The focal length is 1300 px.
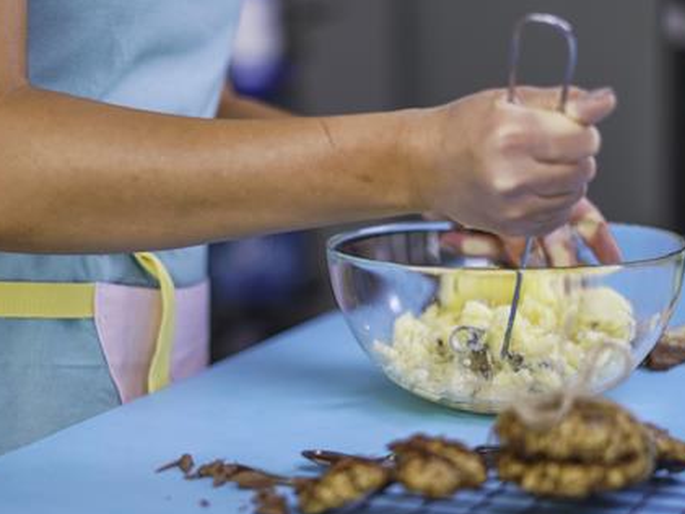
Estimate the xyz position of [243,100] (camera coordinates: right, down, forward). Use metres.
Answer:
(-0.11, -0.18, 1.49)

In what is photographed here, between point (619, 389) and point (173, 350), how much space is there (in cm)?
43

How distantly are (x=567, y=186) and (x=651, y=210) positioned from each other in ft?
10.9

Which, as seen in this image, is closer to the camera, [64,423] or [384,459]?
[384,459]

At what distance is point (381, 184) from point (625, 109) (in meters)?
3.27

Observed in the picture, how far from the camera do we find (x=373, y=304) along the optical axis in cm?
103

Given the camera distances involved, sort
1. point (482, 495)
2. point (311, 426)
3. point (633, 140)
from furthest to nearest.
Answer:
point (633, 140) > point (311, 426) > point (482, 495)

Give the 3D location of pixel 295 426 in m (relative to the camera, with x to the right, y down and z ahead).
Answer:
(-0.04, 0.13, 0.98)

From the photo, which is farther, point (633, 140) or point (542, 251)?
point (633, 140)

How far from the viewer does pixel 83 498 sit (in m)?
0.83

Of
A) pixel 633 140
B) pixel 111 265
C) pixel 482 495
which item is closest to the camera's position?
pixel 482 495

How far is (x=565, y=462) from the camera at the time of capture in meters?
0.74

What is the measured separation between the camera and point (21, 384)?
1.13 metres

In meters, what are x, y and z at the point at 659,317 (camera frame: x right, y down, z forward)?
(0.25, 0.05, 1.01)

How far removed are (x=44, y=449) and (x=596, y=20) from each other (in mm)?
3326

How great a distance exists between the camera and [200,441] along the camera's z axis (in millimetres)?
945

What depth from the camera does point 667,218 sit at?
163 inches

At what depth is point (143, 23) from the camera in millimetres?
1153

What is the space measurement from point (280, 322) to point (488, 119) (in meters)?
2.87

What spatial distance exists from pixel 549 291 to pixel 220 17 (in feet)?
1.51

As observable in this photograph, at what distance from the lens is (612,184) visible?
13.3ft

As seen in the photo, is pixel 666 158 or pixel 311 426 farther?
pixel 666 158

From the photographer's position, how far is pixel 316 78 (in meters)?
3.97
